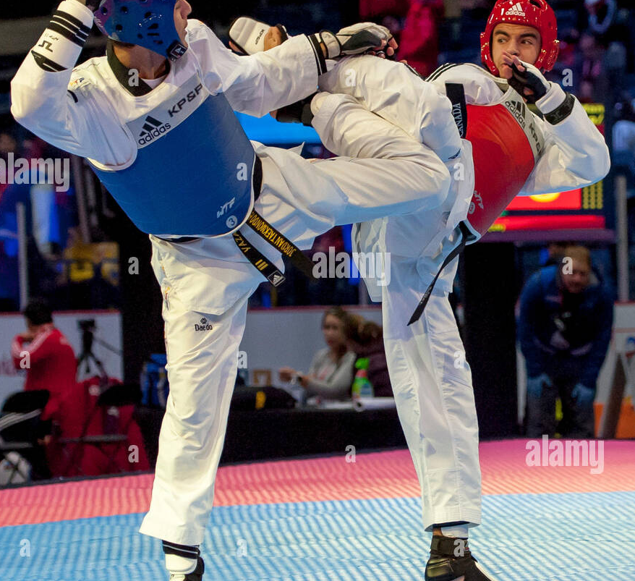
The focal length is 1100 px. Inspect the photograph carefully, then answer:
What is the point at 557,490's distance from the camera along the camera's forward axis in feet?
16.3

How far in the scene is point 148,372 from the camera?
22.3 feet

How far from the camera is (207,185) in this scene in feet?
8.80

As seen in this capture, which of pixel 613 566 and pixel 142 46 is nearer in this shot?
pixel 142 46

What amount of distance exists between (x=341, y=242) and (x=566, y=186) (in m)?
5.37

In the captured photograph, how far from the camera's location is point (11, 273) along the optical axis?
28.4ft

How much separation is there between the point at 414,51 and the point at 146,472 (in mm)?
5119

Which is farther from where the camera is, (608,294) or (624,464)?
(608,294)

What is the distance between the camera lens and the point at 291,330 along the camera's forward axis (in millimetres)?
7894

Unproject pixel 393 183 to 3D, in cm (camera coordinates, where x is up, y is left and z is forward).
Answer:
(28, -20, 292)

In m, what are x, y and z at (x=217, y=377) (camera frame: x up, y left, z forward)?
(-0.22, 0.25, 2.75)

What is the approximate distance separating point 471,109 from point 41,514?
8.48 feet

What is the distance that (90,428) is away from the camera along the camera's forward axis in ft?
24.3

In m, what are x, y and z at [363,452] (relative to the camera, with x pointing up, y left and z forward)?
(-0.94, -0.27, 6.39)

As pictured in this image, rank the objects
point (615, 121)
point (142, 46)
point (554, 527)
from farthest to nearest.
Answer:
point (615, 121)
point (554, 527)
point (142, 46)

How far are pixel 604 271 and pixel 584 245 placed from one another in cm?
27

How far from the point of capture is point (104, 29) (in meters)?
2.66

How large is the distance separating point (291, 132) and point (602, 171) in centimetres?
209

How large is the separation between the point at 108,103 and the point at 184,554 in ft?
3.60

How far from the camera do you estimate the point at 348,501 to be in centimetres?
484

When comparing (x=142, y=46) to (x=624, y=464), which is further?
(x=624, y=464)

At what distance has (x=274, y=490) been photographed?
525cm

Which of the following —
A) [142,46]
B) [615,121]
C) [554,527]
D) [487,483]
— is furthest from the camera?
[615,121]
